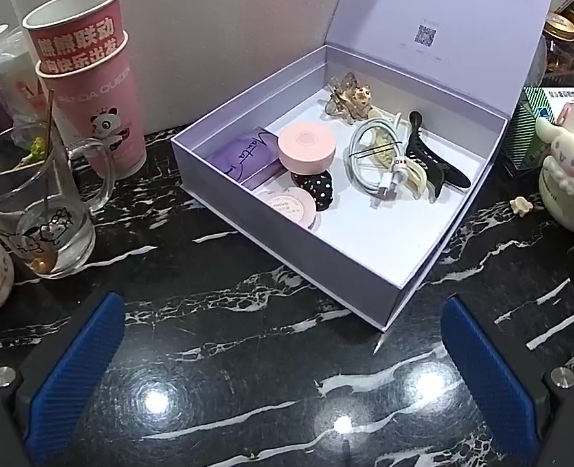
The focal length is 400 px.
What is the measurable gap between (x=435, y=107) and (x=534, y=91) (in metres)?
0.106

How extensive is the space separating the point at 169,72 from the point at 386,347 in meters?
0.322

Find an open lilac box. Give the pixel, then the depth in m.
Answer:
(281,223), 0.275 m

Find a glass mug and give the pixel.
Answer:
(35, 207)

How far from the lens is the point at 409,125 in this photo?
1.293 ft

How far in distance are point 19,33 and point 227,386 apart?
1.336 feet

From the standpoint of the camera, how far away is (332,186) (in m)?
0.353

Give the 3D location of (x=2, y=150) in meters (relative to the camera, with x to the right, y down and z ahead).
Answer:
(-0.231, -0.059, 0.258)

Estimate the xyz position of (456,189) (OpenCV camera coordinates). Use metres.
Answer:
(0.159, -0.038, 0.347)

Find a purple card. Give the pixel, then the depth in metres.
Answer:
(245, 155), 0.358 metres

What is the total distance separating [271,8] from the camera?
1.159ft

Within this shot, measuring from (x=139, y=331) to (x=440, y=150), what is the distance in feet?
1.064

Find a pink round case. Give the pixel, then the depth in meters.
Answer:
(307, 148), 0.328 meters

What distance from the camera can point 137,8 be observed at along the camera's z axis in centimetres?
30.3

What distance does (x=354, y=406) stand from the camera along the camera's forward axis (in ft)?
0.793

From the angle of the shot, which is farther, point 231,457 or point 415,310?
point 415,310

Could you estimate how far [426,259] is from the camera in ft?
0.807

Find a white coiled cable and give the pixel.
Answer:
(375,155)

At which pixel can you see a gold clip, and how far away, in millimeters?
[349, 96], 401 millimeters

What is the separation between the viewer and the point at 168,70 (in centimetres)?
36.3

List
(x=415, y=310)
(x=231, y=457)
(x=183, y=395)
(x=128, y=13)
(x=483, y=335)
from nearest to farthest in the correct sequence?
(x=483, y=335) → (x=231, y=457) → (x=183, y=395) → (x=415, y=310) → (x=128, y=13)

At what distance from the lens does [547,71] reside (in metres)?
0.392

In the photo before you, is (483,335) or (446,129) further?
(446,129)
